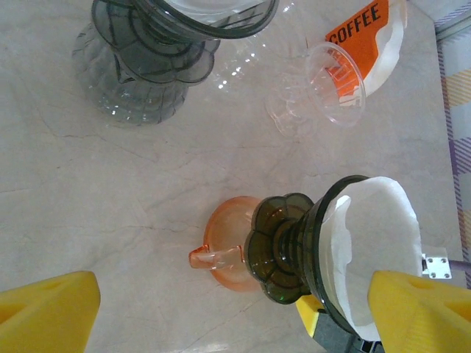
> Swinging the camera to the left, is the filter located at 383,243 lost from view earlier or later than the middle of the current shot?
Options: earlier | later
earlier
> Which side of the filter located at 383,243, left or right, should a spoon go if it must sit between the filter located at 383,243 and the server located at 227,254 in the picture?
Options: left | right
left
